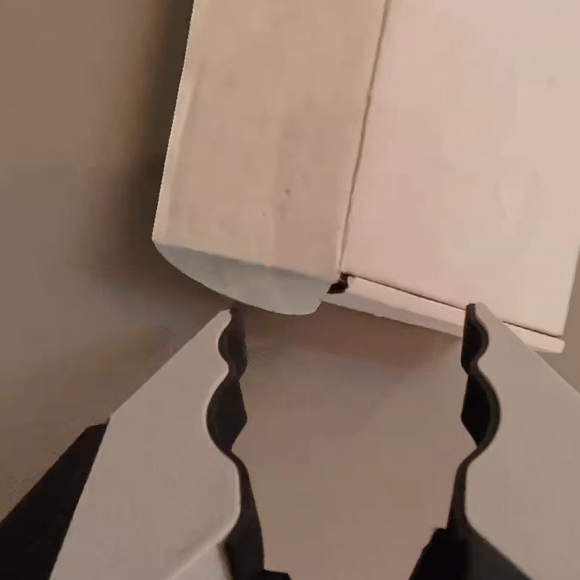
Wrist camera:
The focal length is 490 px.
Question: Taking depth into account, what's the distance between the point at column 22, row 206 and the point at column 530, row 309 (centimeters)? Number only.
Answer: 16.9

Question: Quick one: the point at column 22, row 206 or the point at column 321, row 378, which is farther out from the camera?
Answer: point at column 321, row 378

Question: Please determine whether the point at column 136, row 354 is closer to the camera than the point at column 333, row 70.
Answer: No

Question: Which one is deeper in the image, the point at column 514, row 534 or the point at column 133, row 336?
Answer: point at column 133, row 336

